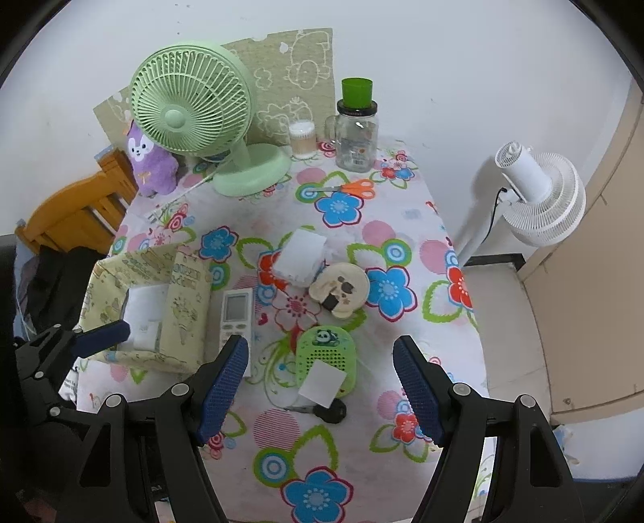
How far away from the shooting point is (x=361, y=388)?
0.275 metres

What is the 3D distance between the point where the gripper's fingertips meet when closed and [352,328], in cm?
19.2

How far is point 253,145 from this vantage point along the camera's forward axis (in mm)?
511

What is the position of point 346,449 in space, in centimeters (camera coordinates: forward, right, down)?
(23.9, 3.1, 20.5)

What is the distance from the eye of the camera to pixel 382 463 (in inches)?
8.88

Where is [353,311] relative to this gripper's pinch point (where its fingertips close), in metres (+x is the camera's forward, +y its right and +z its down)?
(0.190, 0.043, 0.011)

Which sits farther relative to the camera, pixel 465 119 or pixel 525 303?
pixel 525 303

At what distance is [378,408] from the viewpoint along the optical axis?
26.1 cm

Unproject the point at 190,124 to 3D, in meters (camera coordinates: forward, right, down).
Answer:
(0.270, -0.184, -0.215)

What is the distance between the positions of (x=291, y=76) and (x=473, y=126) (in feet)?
1.554

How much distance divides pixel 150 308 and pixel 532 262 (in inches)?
60.21

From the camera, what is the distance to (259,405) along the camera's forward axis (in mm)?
272

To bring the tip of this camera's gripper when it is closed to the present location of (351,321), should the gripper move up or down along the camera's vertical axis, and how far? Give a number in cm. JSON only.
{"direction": "down", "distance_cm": 2.4}

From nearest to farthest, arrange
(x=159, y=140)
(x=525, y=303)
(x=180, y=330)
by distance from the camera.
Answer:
(x=180, y=330) → (x=159, y=140) → (x=525, y=303)

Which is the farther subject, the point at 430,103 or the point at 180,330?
the point at 430,103

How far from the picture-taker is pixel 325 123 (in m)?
0.500

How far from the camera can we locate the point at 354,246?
0.376 metres

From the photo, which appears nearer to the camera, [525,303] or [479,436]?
[479,436]

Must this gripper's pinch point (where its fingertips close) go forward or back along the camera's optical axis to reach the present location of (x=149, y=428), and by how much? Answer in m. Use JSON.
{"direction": "back", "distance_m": 0.071}

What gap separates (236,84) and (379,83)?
33.6 cm

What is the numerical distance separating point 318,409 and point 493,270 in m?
1.304

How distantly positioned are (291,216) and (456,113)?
49.5 centimetres

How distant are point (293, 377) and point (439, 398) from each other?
0.247 meters

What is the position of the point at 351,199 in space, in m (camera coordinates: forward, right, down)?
(0.428, 0.057, -0.136)

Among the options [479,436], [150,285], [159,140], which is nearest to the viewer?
[479,436]

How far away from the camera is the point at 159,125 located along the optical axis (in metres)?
0.263

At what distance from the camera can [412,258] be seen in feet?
1.175
